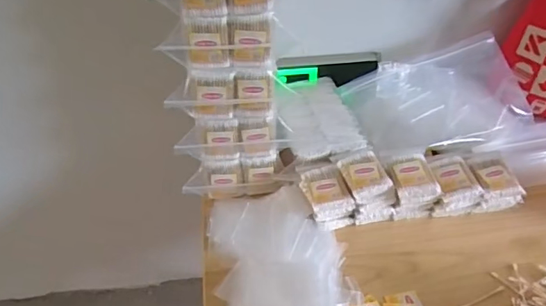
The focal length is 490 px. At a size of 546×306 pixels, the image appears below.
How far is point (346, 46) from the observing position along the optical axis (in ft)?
2.962

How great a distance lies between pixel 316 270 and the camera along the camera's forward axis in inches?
25.03

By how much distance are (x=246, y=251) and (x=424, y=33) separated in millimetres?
513

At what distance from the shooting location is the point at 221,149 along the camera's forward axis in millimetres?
726

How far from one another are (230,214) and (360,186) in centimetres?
18.9

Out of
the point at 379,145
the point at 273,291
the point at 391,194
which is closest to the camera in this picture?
the point at 273,291

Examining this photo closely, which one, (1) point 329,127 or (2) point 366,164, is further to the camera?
(1) point 329,127

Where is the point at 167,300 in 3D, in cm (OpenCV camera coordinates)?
(-24.4, 34.4, 114.1)

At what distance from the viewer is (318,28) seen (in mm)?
885

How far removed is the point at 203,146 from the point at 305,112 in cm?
19.9

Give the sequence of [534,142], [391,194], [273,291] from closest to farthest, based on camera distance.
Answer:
[273,291]
[391,194]
[534,142]

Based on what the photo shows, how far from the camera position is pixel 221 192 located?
0.769 metres

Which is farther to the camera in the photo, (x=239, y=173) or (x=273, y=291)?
(x=239, y=173)

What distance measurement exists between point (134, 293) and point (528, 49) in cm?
98.3

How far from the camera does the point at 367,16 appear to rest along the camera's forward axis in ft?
2.864

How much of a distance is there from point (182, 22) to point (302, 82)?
0.325 meters

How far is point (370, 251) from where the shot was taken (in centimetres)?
70.6

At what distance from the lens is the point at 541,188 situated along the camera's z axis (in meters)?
0.778

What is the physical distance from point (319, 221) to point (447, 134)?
25.4cm

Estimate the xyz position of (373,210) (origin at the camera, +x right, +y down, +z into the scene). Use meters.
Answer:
(0.145, 0.083, 0.712)

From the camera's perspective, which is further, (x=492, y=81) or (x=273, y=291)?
(x=492, y=81)

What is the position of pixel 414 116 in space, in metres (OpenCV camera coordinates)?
(0.224, -0.057, 0.781)

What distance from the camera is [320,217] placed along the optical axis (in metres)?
0.690
